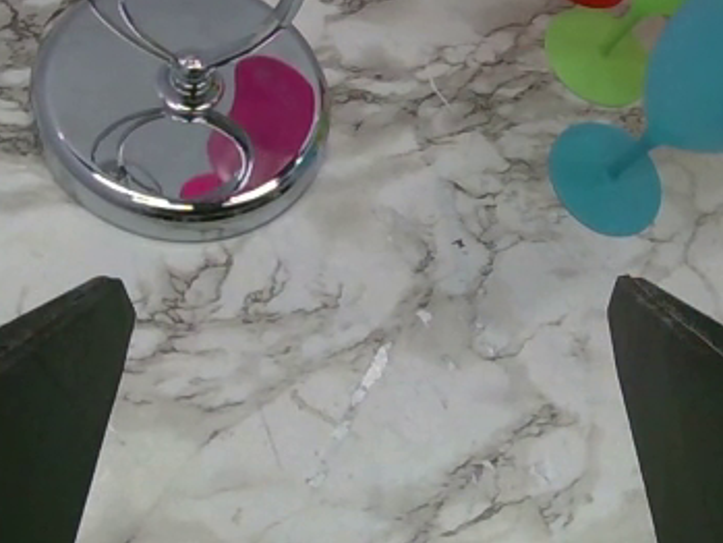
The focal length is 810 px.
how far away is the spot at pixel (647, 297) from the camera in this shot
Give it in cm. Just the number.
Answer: 12.8
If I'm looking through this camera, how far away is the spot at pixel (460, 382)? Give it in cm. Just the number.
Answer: 40.6
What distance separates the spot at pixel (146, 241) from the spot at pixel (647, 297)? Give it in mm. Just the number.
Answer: 300
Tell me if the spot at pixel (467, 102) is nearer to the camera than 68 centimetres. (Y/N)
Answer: Y
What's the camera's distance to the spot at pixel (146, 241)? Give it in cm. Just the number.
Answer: 38.9
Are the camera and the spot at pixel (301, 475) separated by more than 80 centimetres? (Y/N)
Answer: N
